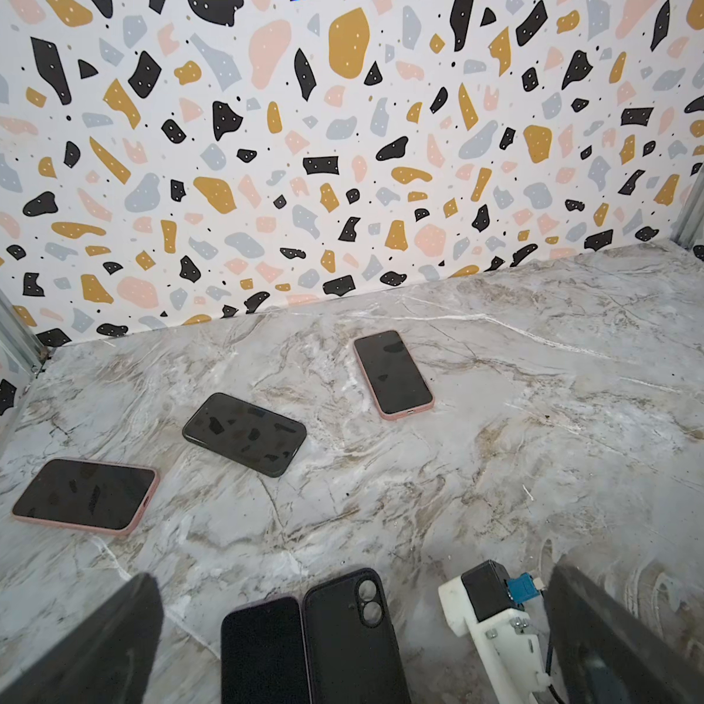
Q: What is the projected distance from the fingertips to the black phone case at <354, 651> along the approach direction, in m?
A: 0.138 m.
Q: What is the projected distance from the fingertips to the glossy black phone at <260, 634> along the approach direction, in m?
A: 0.152 m.
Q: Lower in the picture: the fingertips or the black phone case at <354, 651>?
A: The black phone case at <354, 651>.
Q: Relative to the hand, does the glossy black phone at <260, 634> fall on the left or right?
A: Left.
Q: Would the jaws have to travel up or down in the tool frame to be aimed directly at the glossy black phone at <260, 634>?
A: Down.
